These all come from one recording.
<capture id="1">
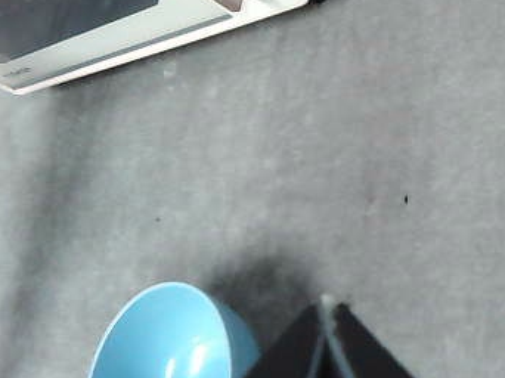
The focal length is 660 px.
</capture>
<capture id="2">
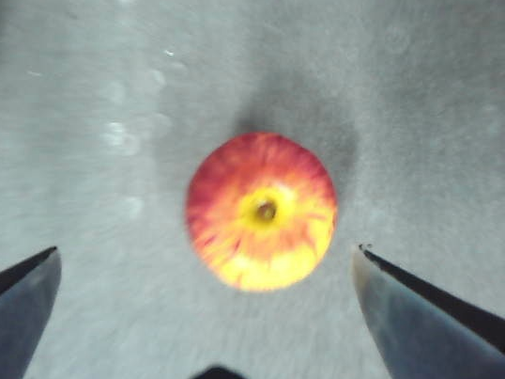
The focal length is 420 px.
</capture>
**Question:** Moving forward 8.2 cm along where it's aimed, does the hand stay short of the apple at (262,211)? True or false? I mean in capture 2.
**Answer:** False

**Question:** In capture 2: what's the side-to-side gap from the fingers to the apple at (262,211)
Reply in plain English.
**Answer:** Approximately 2.2 cm right.

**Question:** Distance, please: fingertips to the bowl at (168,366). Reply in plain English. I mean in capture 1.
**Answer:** It measures 33.0 cm.

